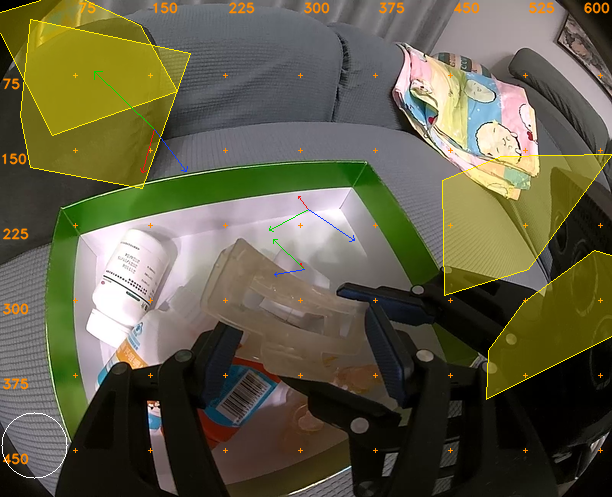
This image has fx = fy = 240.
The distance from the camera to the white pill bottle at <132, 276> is 12 cm.
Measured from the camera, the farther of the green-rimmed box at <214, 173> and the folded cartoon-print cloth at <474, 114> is the folded cartoon-print cloth.
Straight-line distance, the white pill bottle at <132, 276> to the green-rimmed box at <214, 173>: 9 cm.
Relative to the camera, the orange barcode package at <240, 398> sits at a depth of 10 cm.
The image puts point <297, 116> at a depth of 40 cm.
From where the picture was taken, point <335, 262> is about 22 cm away.
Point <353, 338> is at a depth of 12 cm.
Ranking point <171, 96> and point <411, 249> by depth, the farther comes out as point <171, 96>.
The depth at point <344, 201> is 25 cm.
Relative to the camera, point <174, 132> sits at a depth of 29 cm.
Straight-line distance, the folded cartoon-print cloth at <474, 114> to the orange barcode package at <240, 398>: 85 cm.
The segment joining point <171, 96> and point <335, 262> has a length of 33 cm.
